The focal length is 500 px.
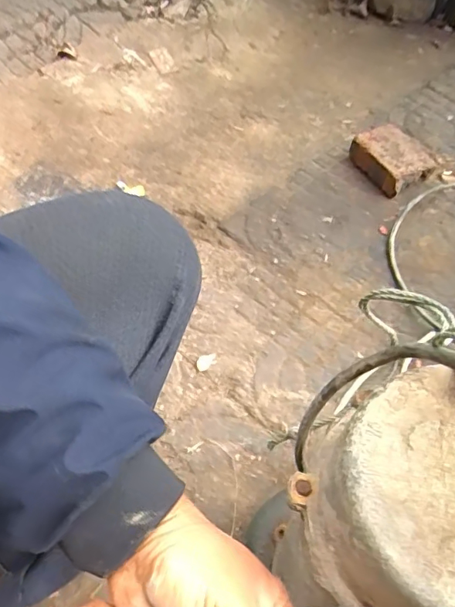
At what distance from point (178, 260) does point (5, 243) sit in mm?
121

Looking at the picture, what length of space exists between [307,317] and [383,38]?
1.05 m

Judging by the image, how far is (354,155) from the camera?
3.621 ft

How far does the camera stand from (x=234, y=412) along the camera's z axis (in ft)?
2.44

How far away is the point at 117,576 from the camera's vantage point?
276 mm

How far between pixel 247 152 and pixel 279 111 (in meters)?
0.18

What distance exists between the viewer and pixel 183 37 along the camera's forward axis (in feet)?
4.60

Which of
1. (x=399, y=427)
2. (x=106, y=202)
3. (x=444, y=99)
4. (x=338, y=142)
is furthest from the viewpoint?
(x=444, y=99)

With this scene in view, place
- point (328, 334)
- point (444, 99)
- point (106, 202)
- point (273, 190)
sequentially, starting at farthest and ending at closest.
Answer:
1. point (444, 99)
2. point (273, 190)
3. point (328, 334)
4. point (106, 202)

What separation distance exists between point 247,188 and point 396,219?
1.016 feet

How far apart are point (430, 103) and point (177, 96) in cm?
63.5

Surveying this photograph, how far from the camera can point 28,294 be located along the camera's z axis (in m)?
0.30

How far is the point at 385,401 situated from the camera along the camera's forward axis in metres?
0.28

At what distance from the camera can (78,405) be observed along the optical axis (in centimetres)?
27.2

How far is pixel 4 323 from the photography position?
271 millimetres

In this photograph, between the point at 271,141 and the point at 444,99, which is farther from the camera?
the point at 444,99

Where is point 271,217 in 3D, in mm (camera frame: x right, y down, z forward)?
(88, -170, 1006)

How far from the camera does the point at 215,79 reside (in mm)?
1305

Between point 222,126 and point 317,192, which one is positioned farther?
point 222,126

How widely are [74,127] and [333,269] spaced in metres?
0.68

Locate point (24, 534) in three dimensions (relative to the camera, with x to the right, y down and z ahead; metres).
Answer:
(-0.117, 0.133, 0.277)

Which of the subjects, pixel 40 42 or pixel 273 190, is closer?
pixel 273 190

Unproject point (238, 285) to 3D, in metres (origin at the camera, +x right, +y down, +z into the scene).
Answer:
(0.019, -0.031, 0.902)
